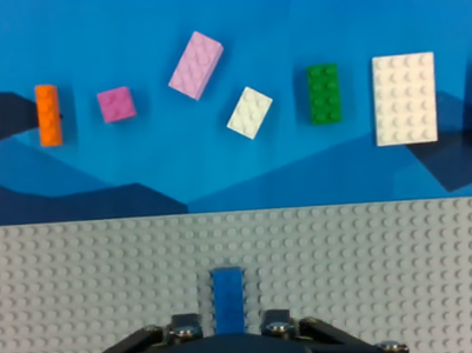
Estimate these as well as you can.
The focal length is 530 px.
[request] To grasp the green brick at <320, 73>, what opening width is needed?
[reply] 1.6cm
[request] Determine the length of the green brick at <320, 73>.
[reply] 3.2cm
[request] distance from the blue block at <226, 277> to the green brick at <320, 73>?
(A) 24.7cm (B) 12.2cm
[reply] (B)
